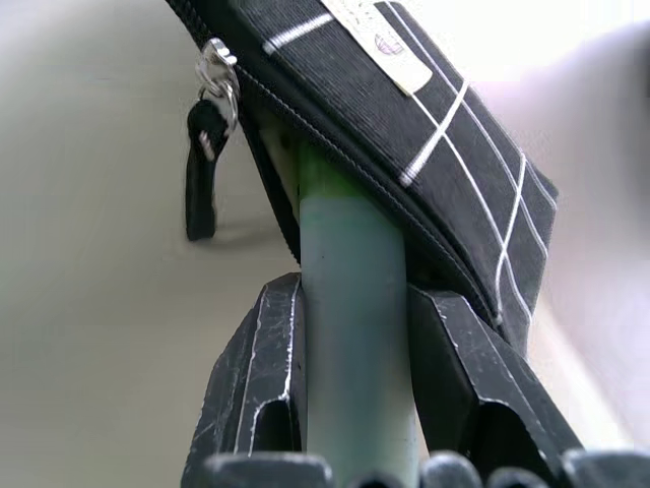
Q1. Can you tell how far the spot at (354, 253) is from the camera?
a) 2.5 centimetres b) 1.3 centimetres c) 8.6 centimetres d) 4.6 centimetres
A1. c)

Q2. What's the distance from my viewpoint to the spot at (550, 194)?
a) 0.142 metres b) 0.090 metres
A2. a)

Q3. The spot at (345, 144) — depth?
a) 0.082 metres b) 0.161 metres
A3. a)

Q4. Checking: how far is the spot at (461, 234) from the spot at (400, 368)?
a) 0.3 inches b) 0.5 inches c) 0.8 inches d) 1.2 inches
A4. d)

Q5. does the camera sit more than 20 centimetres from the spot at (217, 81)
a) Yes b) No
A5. b)

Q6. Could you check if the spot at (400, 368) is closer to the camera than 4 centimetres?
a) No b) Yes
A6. a)

